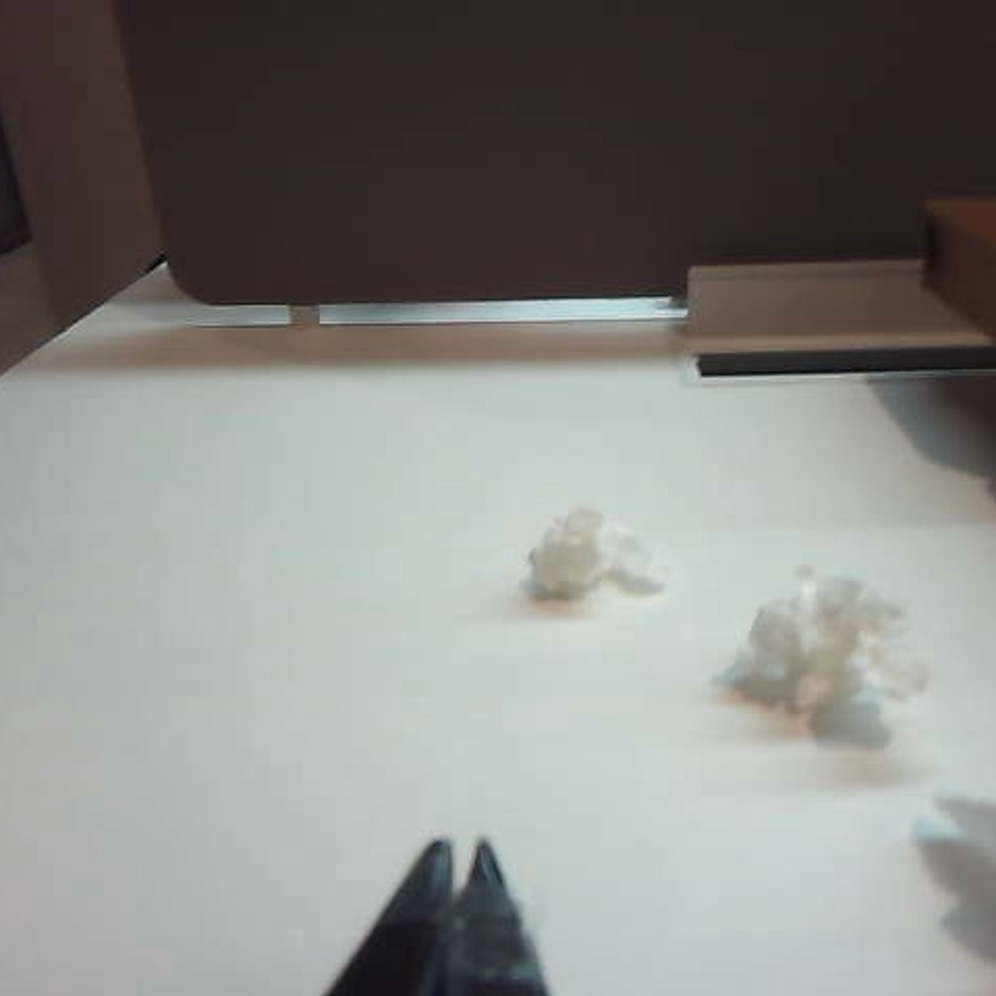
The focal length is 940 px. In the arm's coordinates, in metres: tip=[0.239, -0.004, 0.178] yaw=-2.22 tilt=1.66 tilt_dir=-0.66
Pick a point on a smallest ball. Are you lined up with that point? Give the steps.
Smallest ball: at (592, 557)
Going straight down, the gripper lands: below the picture
Gap right in the picture ≈ 0.021 m
Gap up in the picture ≈ 0.300 m
Picture right, in the arm's axes = (cos(yaw), sin(yaw)) = (cos(-2.22), sin(-2.22)) = (-0.605, -0.797)
Picture up, in the arm's axes = (-sin(yaw), cos(yaw)) = (0.797, -0.605)
Move = gap right * picture right + gap up * picture up = 0.021 * (-0.605, -0.797) + 0.300 * (0.797, -0.605) = (0.226, -0.198) m
New position = tip + move = (0.239, -0.004) + (0.226, -0.198) = (0.465, -0.202) m
Length of the move = sqrt(0.226^2 + (-0.198)^2) = 0.300 m
Lined up (within 0.02 m)? 0.300 >= 0.02, so no
